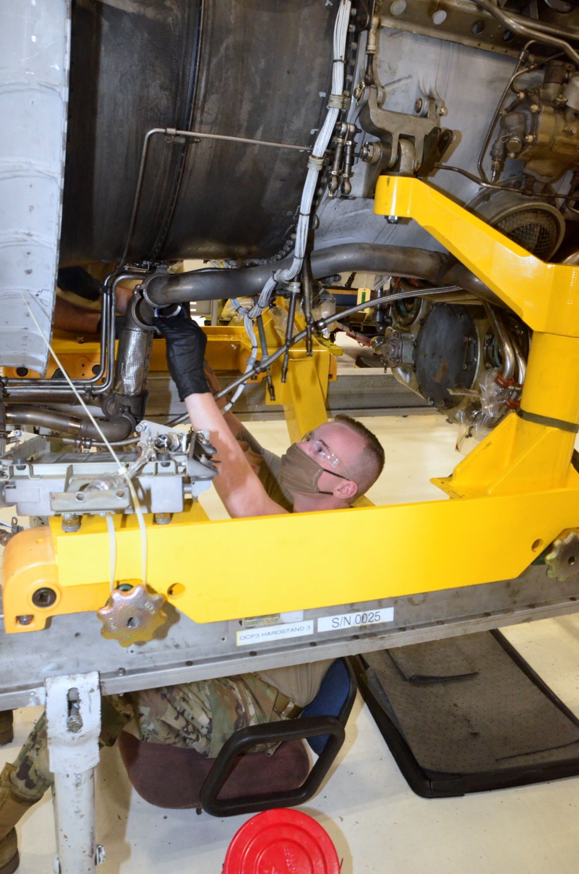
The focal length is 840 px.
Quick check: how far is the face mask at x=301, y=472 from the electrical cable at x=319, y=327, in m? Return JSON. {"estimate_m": 0.3}
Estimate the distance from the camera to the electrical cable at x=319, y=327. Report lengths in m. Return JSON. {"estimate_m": 1.7}
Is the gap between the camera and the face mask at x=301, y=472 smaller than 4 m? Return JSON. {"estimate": true}
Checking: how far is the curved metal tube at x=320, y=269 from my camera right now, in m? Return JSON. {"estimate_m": 1.6}
